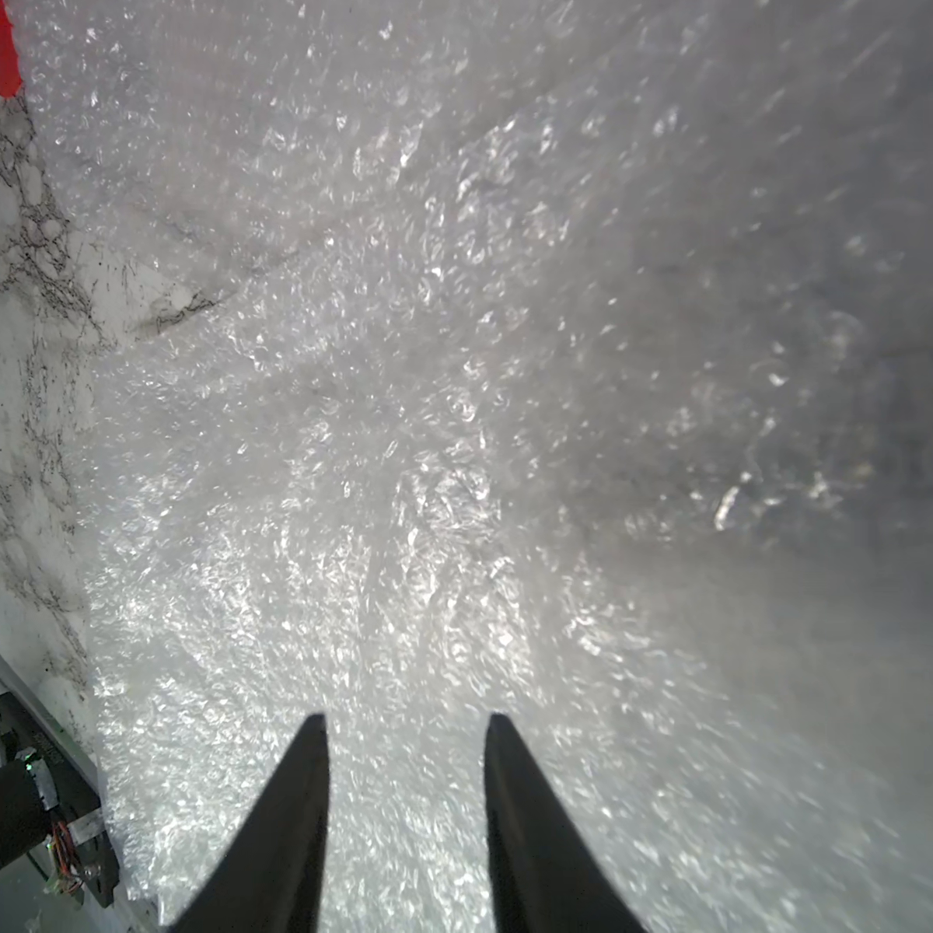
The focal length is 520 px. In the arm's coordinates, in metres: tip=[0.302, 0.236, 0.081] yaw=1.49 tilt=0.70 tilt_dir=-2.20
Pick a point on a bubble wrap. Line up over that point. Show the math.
Bubble wrap: pixel (470, 474)
Spot straight below the gripper: (552, 617)
Offset right in the picture: about -0.027 m
Offset up in the picture: about 0.037 m
Picture right, in the arm's axes = (cos(yaw), sin(yaw)) = (cos(1.49), sin(1.49)) = (0.081, 0.997)
Picture up, in the arm's axes = (-sin(yaw), cos(yaw)) = (-0.997, 0.081)
Move = offset right * picture right + offset up * picture up = -0.027 * (0.081, 0.997) + 0.037 * (-0.997, 0.081) = (-0.039, -0.024) m
Target = tip + move = (0.302, 0.236) + (-0.039, -0.024) = (0.263, 0.212) m
Length of the move = sqrt((-0.039)^2 + (-0.024)^2) = 0.046 m
Lined up already (within 0.02 m)? 0.046 >= 0.02, so no
